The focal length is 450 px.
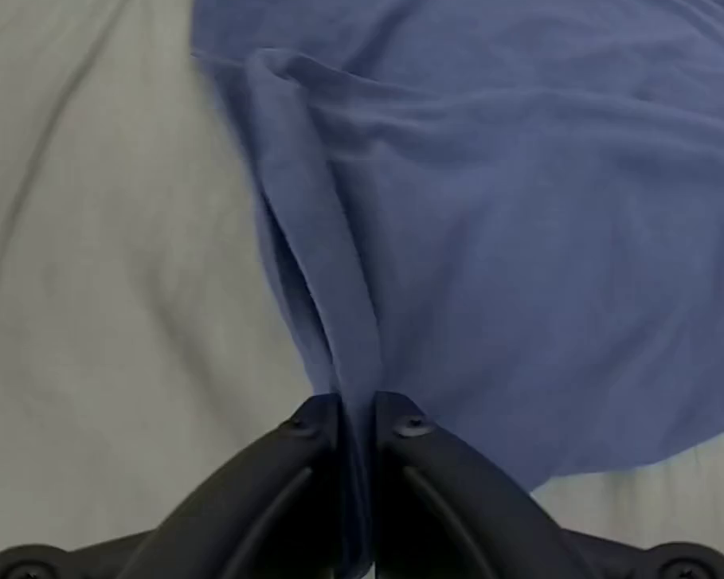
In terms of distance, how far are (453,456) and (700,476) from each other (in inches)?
6.51

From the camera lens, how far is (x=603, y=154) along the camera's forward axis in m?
0.196

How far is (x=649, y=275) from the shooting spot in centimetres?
18.8

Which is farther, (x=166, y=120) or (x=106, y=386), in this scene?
(x=166, y=120)

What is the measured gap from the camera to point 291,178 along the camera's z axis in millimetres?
168

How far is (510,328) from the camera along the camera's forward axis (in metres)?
0.172

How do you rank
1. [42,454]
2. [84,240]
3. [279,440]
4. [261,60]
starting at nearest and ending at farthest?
[279,440] → [42,454] → [84,240] → [261,60]

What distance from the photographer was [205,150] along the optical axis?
7.13 inches

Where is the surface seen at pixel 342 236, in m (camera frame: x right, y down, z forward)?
(-0.008, -0.020, 0.170)

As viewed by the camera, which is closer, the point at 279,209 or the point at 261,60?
the point at 279,209

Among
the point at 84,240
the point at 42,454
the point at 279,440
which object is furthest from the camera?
the point at 84,240

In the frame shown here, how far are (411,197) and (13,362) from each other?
17.5cm

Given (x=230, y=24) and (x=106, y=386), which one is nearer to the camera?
(x=106, y=386)

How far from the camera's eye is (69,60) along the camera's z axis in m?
0.193

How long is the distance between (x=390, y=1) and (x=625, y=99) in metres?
0.143

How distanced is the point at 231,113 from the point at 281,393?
0.398 feet

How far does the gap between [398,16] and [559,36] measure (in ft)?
0.323

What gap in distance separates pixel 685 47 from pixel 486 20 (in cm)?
16.5

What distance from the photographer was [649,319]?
182 millimetres

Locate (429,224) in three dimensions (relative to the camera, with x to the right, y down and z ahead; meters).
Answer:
(0.027, -0.025, 0.176)

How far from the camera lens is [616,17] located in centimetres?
23.6

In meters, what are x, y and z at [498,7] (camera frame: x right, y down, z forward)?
(0.083, -0.164, 0.224)

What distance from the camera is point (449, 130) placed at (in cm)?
18.8
